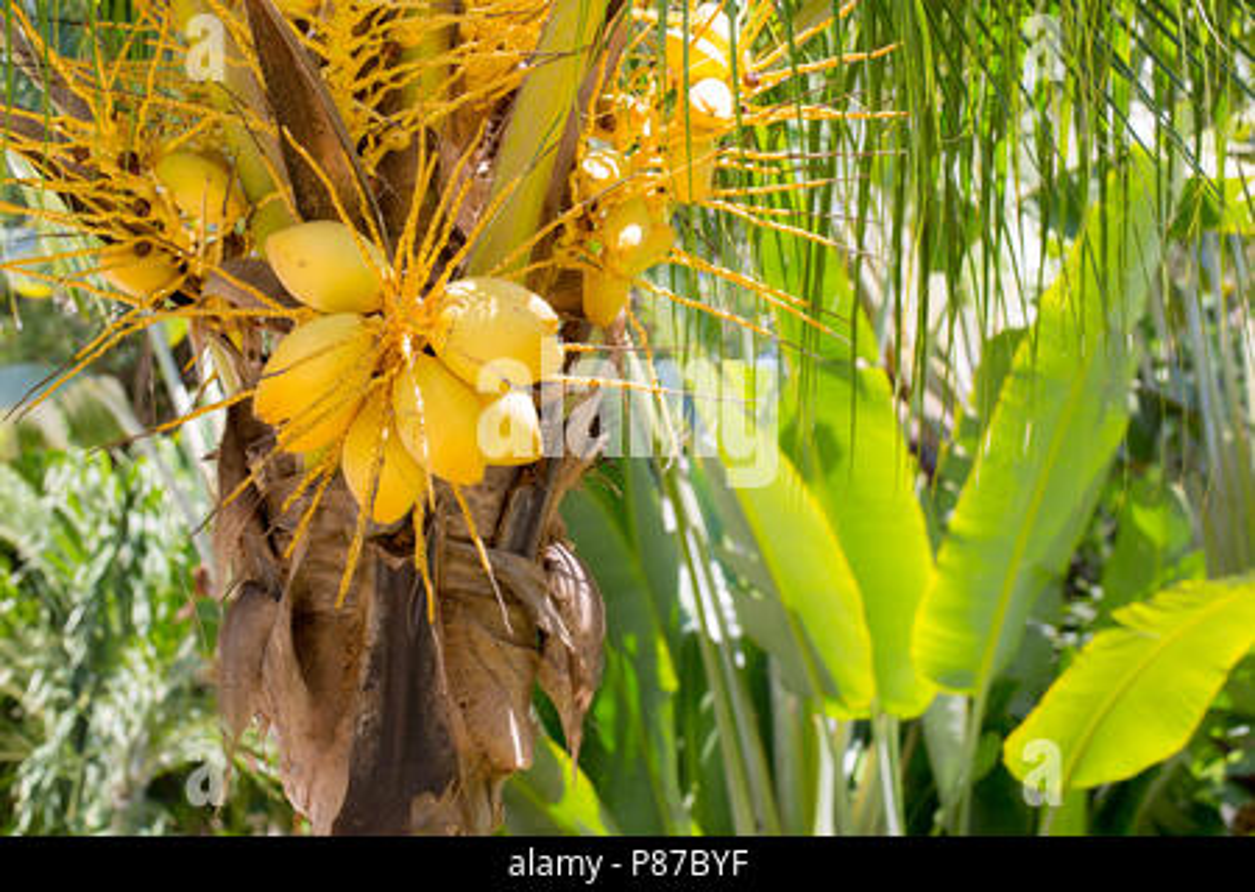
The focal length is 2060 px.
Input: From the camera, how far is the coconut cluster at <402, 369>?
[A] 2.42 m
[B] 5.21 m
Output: [A] 2.42 m
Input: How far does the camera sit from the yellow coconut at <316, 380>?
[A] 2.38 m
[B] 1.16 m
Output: [A] 2.38 m
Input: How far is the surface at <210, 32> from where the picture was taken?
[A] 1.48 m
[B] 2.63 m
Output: [B] 2.63 m
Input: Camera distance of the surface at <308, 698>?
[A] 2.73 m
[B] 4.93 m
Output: [A] 2.73 m
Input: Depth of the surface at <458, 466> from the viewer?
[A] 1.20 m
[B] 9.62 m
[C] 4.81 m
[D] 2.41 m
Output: [D] 2.41 m
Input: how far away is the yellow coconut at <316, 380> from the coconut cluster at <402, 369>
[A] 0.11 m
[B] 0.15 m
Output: [A] 0.11 m
